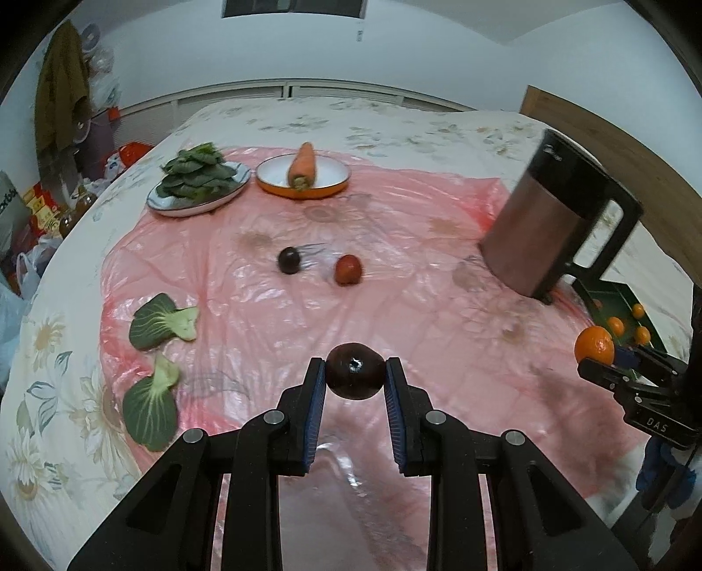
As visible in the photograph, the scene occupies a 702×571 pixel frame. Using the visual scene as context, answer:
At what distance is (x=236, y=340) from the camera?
22.7 centimetres

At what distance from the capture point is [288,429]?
7.3cm

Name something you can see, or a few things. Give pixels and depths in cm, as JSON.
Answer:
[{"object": "pink plastic sheet", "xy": [263, 307], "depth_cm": 25.7}, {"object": "carrot", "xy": [302, 174], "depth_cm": 38.1}, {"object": "dark purple plum", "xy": [355, 372], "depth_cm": 11.1}, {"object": "red tomato", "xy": [348, 270], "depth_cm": 28.8}]

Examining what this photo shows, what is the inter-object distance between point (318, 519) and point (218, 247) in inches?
11.85

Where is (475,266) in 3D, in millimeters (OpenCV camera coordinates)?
(176, -44, 356)

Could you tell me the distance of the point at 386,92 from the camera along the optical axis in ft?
4.945

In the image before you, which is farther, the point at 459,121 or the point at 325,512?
the point at 459,121

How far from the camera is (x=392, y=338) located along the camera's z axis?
0.253m

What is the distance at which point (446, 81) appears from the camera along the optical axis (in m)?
1.439

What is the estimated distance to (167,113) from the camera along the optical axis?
1.207 metres

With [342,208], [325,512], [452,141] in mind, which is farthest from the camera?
[452,141]

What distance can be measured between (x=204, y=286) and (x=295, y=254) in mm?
105

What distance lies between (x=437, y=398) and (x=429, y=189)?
0.404 metres

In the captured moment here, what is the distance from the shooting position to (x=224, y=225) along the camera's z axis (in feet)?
1.071

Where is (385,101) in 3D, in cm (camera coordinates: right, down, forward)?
(23.5, -141.4, 157.0)

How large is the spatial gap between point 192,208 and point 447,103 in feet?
6.929

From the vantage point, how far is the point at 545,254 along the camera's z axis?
307 millimetres

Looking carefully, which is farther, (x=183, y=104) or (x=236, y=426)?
(x=183, y=104)
